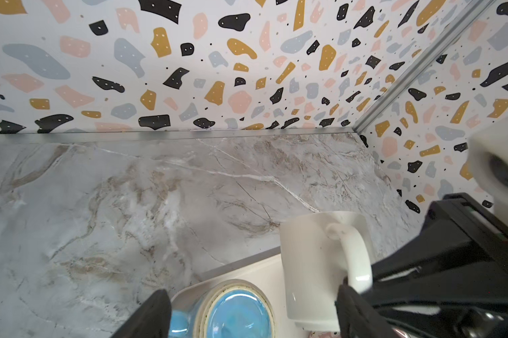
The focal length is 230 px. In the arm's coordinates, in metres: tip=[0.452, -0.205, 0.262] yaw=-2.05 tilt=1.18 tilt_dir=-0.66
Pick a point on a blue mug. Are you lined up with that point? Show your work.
Blue mug: pixel (236, 323)
Where the gripper would land, going straight down: (193, 332)
Gap right in the image ≈ 0.039 m
Gap up in the image ≈ 0.008 m
Image right, in the arm's axes = (cos(yaw), sin(yaw)) = (cos(-2.05), sin(-2.05)) = (-0.461, -0.887)
Image up, in the arm's axes = (-sin(yaw), cos(yaw)) = (0.887, -0.461)
Move = gap right · image right + gap up · image up = 0.039 · (-0.461, -0.887) + 0.008 · (0.887, -0.461) = (-0.011, -0.038) m
Target = tip + move = (0.452, -0.205) + (-0.011, -0.038) = (0.441, -0.243) m
Length of the move = √((-0.011)² + (-0.038)²) = 0.040 m
Lined up (within 0.02 m)? 0.040 ≥ 0.02, so no
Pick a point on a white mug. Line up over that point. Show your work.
White mug: pixel (313, 265)
Where the gripper would land, going straight down: (193, 332)
Gap right in the image ≈ 0.071 m
Gap up in the image ≈ 0.037 m
Image right, in the arm's axes = (cos(yaw), sin(yaw)) = (cos(-2.05), sin(-2.05)) = (-0.461, -0.887)
Image up, in the arm's axes = (-sin(yaw), cos(yaw)) = (0.887, -0.461)
Move = gap right · image right + gap up · image up = 0.071 · (-0.461, -0.887) + 0.037 · (0.887, -0.461) = (0.000, -0.080) m
Target = tip + move = (0.452, -0.205) + (0.000, -0.080) = (0.452, -0.285) m
Length of the move = √(0.000² + (-0.080)²) = 0.080 m
Lined up to begin with (within 0.02 m)? 0.080 ≥ 0.02, so no
